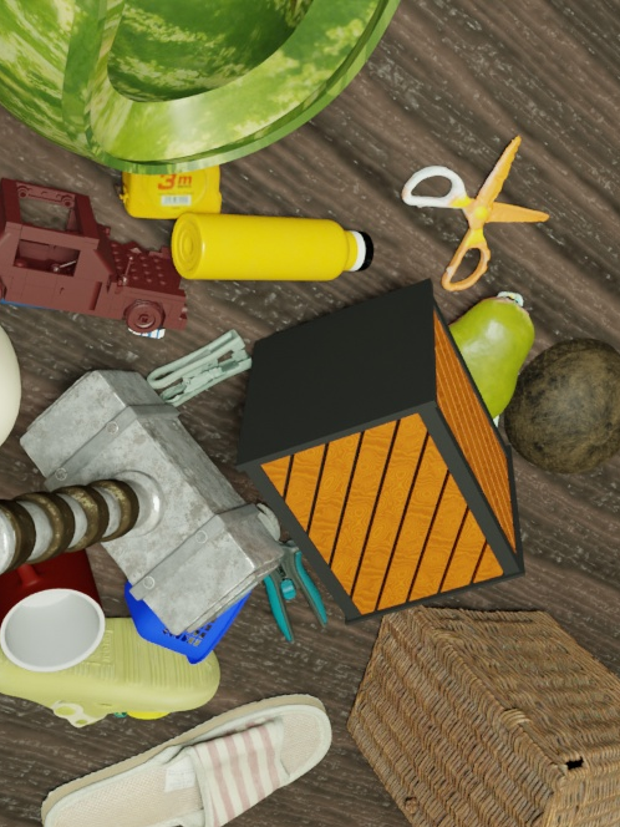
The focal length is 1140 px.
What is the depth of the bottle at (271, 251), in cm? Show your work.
Edges: (170, 245), (371, 252)
Actual size across the line of sight ~ 13.9 cm
Size in the image = sqrt((371 - 170)**2 + (252 - 245)**2) = 201 px
Distance = focal length * actual size / size in the image = 1140 * 13.9 / 201 = 78.8 cm
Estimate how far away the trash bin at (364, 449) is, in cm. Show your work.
Edges: (323, 314), (428, 600)
Actual size across the line of sight ~ 22.1 cm
Size in the image = sqrt((428 - 323)**2 + (600 - 314)**2) = 305 px
Distance = focal length * actual size / size in the image = 1140 * 22.1 / 305 = 82.6 cm
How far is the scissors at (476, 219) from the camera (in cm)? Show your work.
Edges: (401, 192), (518, 150)
Actual size across the line of sight ~ 9.3 cm
Size in the image = sqrt((518 - 401)**2 + (192 - 150)**2) = 124 px
Distance = focal length * actual size / size in the image = 1140 * 9.3 / 124 = 85.5 cm
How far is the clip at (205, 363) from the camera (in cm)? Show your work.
Edges: (153, 390), (244, 341)
Actual size across the line of sight ~ 7.5 cm
Size in the image = sqrt((244 - 153)**2 + (390 - 341)**2) = 103 px
Distance = focal length * actual size / size in the image = 1140 * 7.5 / 103 = 83.0 cm
